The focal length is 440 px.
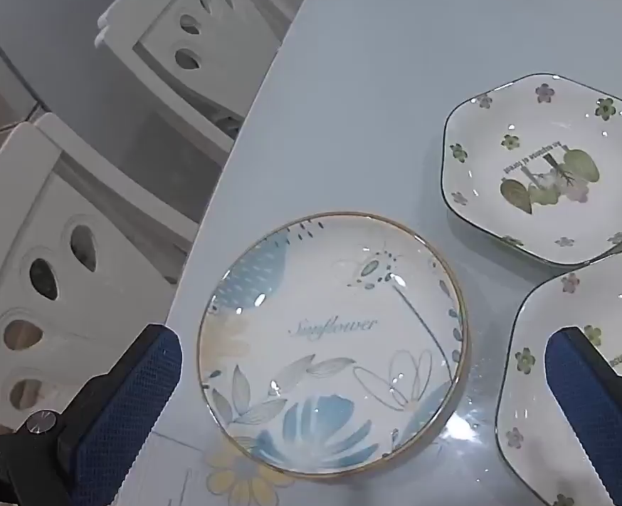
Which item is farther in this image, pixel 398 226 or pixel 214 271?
pixel 214 271

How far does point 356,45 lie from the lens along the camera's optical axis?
50.2 centimetres

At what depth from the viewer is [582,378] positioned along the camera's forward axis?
3.20 inches

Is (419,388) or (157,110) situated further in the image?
(157,110)

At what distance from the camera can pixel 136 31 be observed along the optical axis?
1.600 ft

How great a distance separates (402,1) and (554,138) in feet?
1.098

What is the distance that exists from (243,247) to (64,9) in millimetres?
794

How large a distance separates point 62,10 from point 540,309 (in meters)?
1.023

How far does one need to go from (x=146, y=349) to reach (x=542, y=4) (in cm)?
58.3

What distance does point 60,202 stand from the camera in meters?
0.408

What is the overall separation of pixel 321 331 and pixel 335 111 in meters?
0.247

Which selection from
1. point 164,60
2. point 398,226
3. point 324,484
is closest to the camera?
point 324,484

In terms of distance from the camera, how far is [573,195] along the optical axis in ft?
0.982

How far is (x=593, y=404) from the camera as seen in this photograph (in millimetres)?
75

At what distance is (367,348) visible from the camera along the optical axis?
11.96 inches

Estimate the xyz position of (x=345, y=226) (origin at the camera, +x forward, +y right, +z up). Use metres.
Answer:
(0.340, 0.027, 0.020)

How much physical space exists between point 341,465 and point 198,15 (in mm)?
626

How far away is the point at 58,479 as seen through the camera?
0.059 metres

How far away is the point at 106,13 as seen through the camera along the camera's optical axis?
44.5 cm

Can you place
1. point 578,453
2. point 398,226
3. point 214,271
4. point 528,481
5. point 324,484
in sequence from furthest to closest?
point 214,271 > point 398,226 > point 324,484 > point 578,453 > point 528,481

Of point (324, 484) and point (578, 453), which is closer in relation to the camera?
point (578, 453)

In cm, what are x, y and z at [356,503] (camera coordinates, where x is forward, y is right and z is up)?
(26.2, 2.6, -17.1)

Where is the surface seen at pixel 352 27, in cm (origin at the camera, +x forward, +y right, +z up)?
(52.9, 5.1, 30.0)
